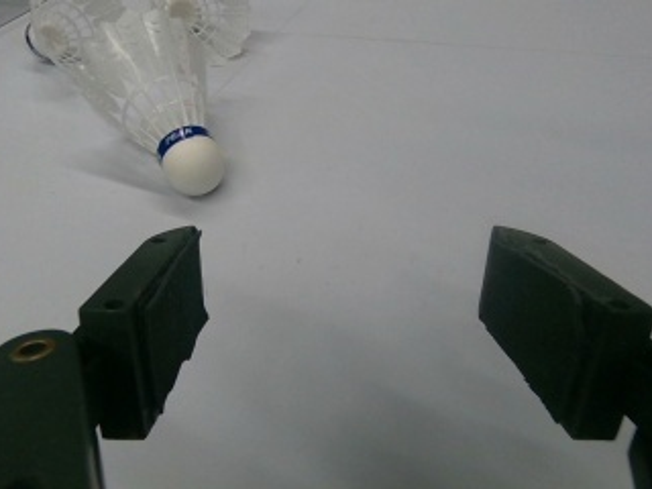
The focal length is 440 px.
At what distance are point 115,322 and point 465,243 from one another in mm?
127

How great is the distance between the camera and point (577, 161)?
0.18 metres

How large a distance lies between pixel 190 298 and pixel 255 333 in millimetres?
57

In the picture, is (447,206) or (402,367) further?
(447,206)

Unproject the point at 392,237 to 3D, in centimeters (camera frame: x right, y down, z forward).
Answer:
(2.4, -0.3, 16.6)

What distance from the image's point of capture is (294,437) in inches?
4.77

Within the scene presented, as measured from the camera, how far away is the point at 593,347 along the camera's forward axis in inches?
2.76

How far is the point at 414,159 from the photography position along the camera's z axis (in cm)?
19.4

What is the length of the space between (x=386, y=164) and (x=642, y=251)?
0.10m

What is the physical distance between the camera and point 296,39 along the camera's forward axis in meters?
0.28

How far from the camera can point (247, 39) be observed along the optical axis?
29.0cm

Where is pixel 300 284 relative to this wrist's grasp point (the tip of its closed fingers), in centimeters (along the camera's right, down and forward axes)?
(-1.3, 0.7, 4.3)

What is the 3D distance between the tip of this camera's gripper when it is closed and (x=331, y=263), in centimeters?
4.7

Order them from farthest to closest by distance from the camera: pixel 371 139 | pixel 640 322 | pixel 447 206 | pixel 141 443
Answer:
1. pixel 371 139
2. pixel 447 206
3. pixel 141 443
4. pixel 640 322

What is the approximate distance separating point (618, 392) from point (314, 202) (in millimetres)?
128

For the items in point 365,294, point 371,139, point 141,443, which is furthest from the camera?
point 371,139

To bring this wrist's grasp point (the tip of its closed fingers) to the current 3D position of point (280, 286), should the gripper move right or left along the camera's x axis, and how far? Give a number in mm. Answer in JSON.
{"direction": "left", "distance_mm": 20}

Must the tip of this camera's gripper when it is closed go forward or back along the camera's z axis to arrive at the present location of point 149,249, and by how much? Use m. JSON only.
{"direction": "back", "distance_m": 0.027}

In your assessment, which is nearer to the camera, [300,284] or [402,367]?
[402,367]

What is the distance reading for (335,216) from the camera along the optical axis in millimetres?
175

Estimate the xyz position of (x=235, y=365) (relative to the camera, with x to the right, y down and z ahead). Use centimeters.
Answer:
(-2.8, 3.8, 13.7)

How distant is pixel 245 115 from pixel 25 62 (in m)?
0.20

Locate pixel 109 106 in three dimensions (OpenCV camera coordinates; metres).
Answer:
(-0.095, -0.060, 0.189)

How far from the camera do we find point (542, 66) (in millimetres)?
236

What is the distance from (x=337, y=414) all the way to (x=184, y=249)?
2.63 inches

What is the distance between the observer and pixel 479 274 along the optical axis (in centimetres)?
15.2

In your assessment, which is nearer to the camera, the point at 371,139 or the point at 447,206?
the point at 447,206
